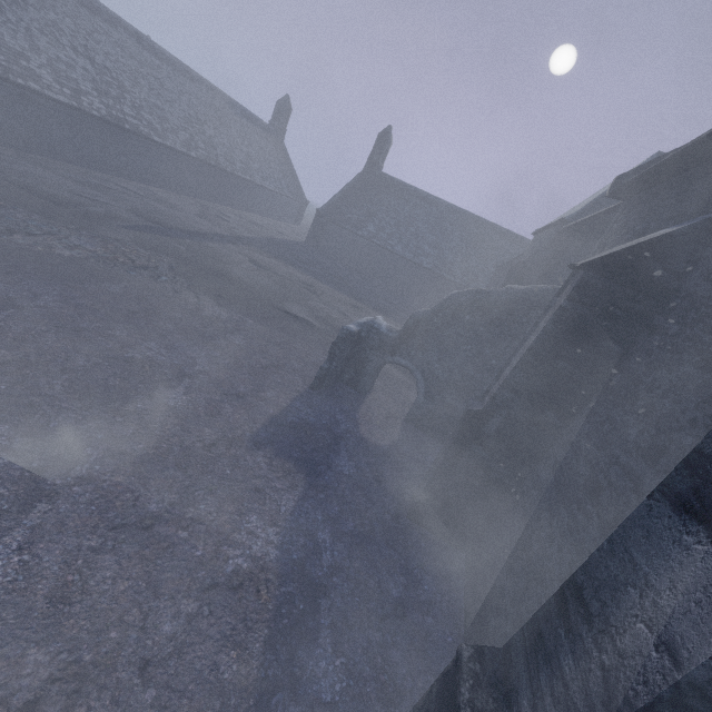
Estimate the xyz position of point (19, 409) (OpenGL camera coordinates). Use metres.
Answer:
(-4.55, -0.73, -4.81)

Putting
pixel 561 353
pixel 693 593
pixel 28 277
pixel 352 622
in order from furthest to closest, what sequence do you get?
pixel 28 277 > pixel 561 353 > pixel 352 622 > pixel 693 593

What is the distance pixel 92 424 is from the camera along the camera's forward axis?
5.11 m

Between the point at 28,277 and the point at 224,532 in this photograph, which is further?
the point at 28,277

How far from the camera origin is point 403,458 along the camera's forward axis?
7.83 metres

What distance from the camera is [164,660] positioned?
3.20m

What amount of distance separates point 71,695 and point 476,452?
16.7 ft

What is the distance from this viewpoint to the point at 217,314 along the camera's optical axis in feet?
34.2

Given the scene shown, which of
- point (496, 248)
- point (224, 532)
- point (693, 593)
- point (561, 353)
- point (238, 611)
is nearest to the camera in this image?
point (693, 593)

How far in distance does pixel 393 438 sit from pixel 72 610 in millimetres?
6236

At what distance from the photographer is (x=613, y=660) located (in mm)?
1308

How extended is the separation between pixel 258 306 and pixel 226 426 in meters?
7.02

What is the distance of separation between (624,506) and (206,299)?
11.0 metres

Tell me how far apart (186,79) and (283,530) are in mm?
38230

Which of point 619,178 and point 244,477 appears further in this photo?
point 619,178

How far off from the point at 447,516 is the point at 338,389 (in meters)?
4.40

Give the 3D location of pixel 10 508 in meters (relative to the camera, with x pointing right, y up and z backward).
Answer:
(-3.62, -1.60, -3.73)

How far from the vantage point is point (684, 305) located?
3943 millimetres

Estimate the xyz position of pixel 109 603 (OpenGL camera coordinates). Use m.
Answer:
(-2.34, -2.35, -3.39)

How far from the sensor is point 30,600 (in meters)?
3.17

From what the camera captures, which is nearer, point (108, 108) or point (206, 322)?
point (206, 322)

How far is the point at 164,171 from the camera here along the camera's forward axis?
25984 mm

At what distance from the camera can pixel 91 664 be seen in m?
2.98
